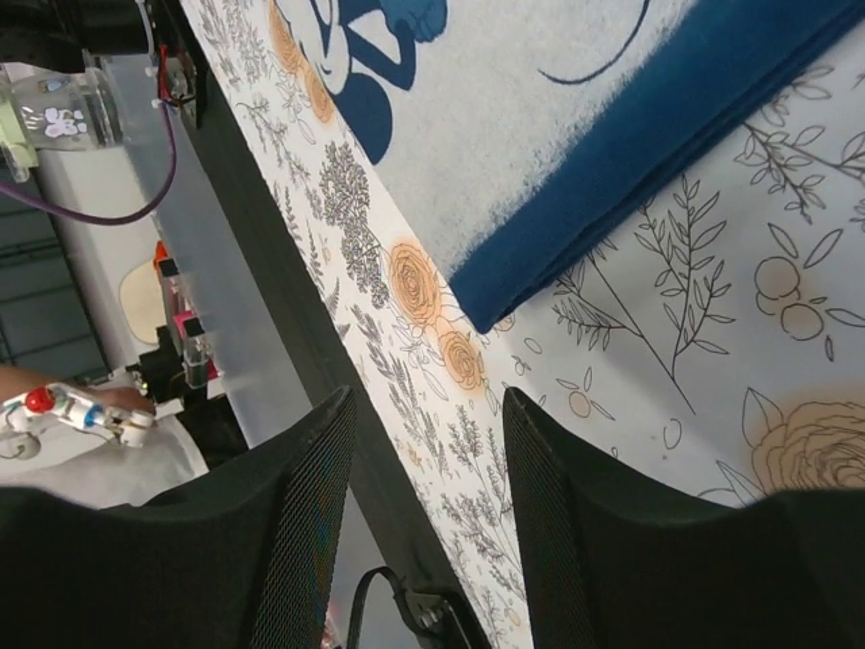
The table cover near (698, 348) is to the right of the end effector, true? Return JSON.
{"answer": true}
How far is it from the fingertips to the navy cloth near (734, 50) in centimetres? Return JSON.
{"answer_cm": 10.4}
